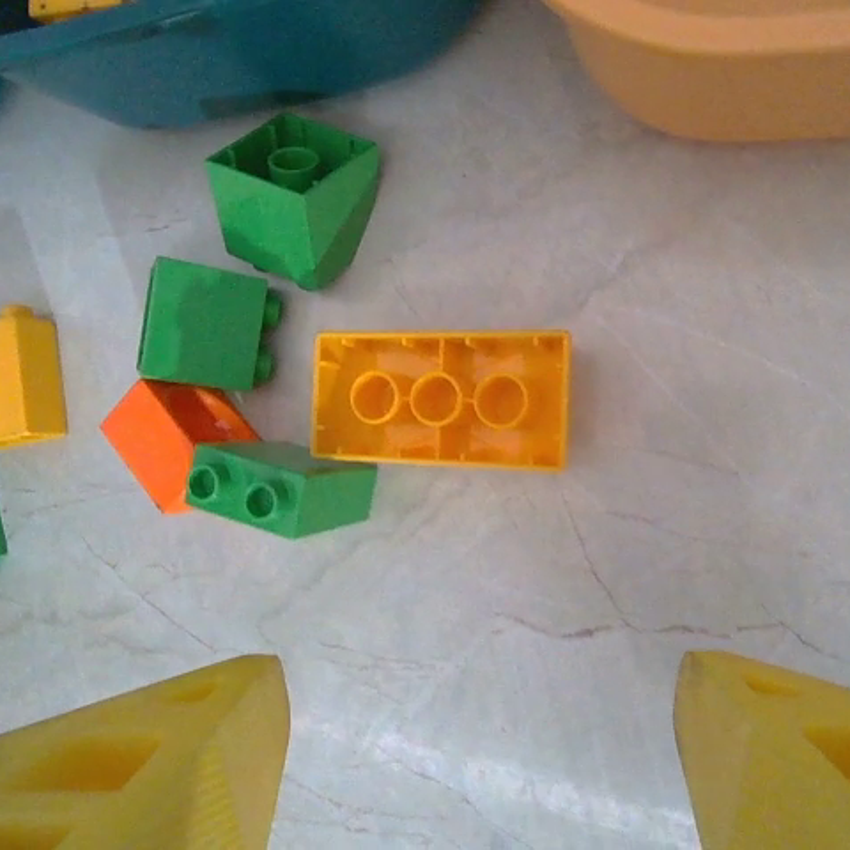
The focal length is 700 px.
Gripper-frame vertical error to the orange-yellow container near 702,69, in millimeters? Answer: up: 75 millimeters
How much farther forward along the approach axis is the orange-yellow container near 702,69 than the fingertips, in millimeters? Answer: ~61 millimeters
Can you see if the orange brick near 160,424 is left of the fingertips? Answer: yes
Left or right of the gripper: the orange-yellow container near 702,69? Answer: right
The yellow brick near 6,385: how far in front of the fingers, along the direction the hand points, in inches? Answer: ~5.1 inches
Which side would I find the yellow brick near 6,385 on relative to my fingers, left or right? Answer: left
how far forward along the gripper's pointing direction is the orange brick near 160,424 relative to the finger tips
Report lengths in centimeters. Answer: ~9.1 centimeters
